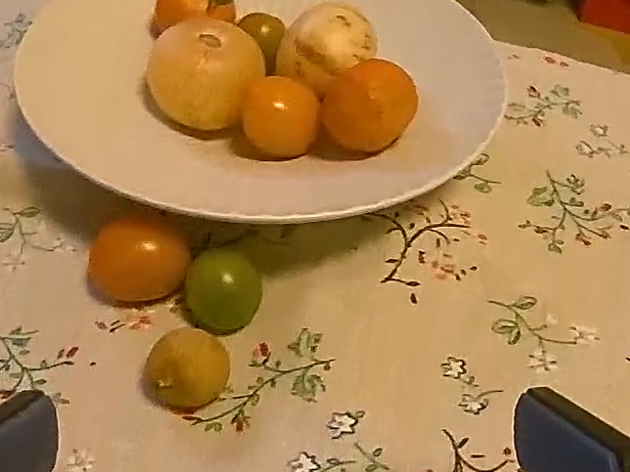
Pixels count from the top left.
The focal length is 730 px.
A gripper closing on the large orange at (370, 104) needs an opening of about 1.5 inches.
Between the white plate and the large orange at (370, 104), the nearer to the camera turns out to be the large orange.
